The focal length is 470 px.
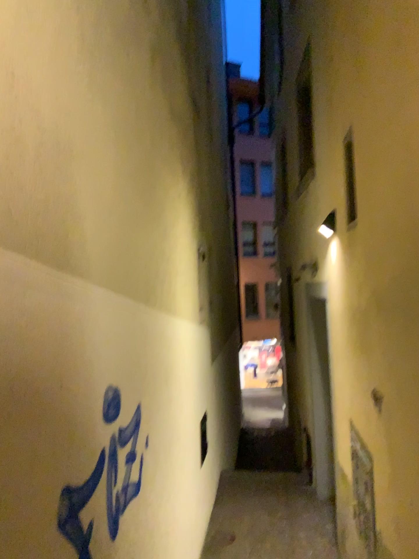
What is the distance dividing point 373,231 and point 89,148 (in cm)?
161

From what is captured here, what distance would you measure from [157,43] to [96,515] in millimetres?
3025

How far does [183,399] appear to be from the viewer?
4023mm

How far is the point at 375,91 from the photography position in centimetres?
245

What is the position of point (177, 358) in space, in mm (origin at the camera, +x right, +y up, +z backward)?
(-255, -678, -3730)

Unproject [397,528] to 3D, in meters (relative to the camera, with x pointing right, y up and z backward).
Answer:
(0.89, -1.20, -2.20)

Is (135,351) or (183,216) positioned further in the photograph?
(183,216)

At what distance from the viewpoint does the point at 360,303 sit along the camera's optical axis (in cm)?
320

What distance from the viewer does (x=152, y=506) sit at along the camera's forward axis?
289cm

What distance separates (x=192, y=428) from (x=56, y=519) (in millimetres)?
2924

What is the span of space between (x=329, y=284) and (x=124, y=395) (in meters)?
2.53

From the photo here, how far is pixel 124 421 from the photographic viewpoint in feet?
7.42

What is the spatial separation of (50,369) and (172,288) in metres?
2.12

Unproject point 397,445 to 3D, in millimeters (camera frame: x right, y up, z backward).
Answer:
(919, -838, -2271)

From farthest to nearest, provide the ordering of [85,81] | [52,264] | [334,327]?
[334,327]
[85,81]
[52,264]

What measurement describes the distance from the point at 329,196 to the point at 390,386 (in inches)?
96.8

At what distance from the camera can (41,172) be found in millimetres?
1512

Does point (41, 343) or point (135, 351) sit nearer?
point (41, 343)

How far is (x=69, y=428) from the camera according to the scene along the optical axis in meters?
1.65

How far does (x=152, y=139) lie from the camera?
10.2 ft

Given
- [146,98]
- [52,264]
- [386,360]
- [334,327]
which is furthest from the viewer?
[334,327]

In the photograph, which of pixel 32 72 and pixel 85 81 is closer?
pixel 32 72

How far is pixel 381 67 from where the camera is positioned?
2.34m
